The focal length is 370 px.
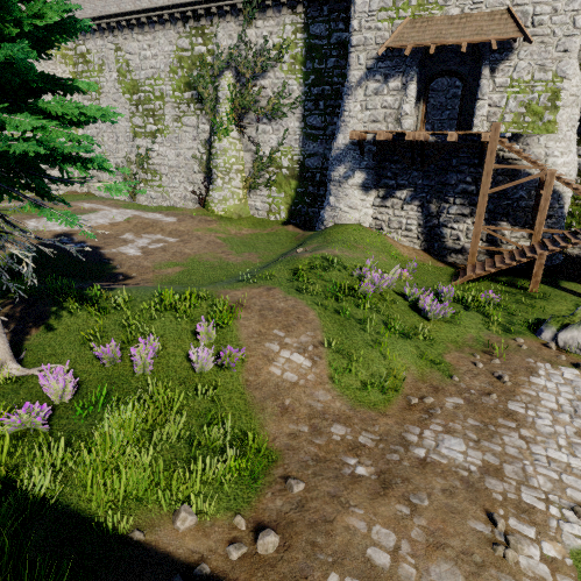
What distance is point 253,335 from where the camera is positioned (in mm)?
9836

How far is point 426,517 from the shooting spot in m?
5.64

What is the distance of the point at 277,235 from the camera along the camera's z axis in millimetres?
23547

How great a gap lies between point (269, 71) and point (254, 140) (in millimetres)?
4312

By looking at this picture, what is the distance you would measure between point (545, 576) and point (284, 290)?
9010 millimetres

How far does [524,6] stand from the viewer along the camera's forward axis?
48.3 ft

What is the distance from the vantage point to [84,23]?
6.72m

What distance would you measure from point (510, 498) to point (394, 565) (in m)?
2.60

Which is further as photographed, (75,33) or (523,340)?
(523,340)

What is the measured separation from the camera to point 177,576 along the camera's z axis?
442cm

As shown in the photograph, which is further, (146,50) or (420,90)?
(146,50)

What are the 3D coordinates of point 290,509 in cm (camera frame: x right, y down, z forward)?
(1, 320, 564)

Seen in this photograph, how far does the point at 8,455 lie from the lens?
550 cm

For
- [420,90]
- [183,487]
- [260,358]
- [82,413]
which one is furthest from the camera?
[420,90]

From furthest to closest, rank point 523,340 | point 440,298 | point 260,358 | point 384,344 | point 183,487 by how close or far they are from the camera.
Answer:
point 440,298 → point 523,340 → point 384,344 → point 260,358 → point 183,487

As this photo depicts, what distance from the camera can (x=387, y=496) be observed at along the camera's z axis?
5.95 m

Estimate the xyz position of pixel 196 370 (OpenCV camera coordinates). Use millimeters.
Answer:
(-2104, 1782, 8499)

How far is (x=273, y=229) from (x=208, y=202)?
18.8 feet

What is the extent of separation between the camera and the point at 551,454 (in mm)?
7273

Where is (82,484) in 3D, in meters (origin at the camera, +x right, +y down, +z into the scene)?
(-2.76, 2.57, 5.14)

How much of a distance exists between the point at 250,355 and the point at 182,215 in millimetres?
18456

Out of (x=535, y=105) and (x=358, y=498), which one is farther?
(x=535, y=105)

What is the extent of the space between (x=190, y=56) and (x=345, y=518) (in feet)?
94.5
